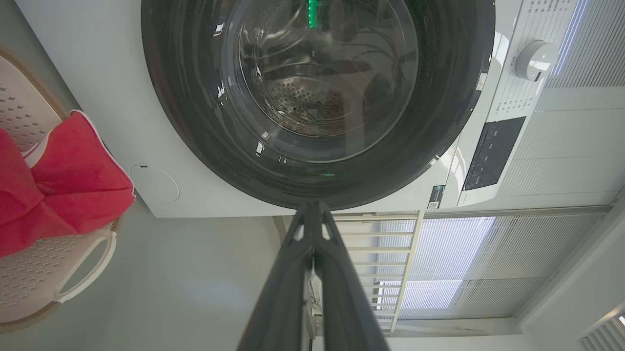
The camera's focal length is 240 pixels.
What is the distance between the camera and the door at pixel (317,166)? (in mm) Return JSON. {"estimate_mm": 417}
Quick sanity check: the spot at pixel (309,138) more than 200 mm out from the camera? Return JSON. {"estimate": true}
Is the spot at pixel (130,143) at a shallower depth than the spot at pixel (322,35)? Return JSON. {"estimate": false}
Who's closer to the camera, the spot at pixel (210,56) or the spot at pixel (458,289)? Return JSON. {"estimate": "spot at pixel (210,56)"}
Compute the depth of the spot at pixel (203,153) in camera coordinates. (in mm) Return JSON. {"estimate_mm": 386}
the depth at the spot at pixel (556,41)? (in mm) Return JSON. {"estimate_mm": 309}
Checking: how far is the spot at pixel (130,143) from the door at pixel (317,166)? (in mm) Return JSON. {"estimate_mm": 361}
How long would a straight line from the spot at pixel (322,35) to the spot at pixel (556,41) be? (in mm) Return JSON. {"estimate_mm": 329}
